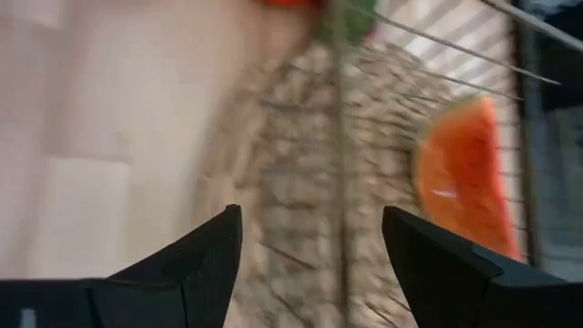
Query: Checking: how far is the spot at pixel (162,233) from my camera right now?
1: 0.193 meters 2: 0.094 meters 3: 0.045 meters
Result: 1
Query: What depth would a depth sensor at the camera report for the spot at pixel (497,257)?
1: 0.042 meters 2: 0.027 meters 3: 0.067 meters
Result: 3
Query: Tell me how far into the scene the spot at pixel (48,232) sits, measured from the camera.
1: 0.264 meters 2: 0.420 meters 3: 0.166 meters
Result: 3
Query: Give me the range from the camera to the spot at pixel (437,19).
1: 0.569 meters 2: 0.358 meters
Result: 2
